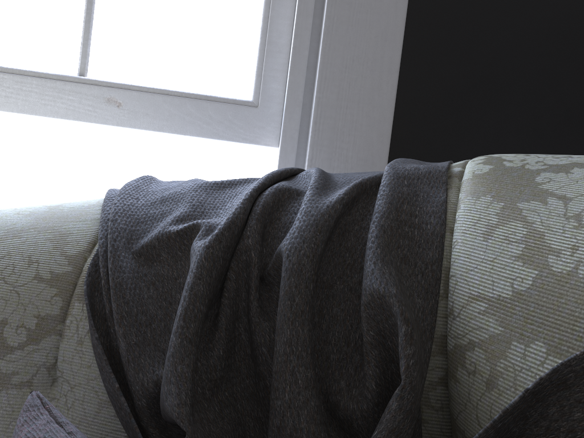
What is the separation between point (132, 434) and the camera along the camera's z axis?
454 millimetres

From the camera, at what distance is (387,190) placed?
529 mm

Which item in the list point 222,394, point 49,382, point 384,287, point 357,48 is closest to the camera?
point 384,287

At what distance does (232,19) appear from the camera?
3.89ft

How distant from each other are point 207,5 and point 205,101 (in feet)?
0.75

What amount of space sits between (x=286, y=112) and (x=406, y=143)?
13.0 inches

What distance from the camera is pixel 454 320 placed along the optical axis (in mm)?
432

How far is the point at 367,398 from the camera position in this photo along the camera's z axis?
0.42 m

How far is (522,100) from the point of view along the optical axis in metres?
1.27

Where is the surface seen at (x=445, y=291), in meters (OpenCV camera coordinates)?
(0.14, 0.06, 0.46)

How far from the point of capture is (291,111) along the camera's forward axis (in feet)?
3.69

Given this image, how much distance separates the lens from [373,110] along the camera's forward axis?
1.11 metres

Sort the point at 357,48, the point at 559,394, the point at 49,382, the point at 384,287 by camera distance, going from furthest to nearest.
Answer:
the point at 357,48, the point at 49,382, the point at 384,287, the point at 559,394

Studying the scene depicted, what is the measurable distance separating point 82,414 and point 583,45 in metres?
1.39

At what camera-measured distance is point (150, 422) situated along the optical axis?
0.46 metres

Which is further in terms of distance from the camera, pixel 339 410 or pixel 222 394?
pixel 222 394

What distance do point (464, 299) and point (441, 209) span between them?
0.36ft

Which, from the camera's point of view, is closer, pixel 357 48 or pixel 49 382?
pixel 49 382

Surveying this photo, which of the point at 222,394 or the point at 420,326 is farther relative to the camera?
the point at 222,394

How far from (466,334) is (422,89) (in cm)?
96

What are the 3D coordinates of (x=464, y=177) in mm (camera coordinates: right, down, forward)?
(177, -53, 519)

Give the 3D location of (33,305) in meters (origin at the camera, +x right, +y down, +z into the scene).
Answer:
(-0.28, 0.08, 0.54)

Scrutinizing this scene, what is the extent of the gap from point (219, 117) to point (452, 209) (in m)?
0.78
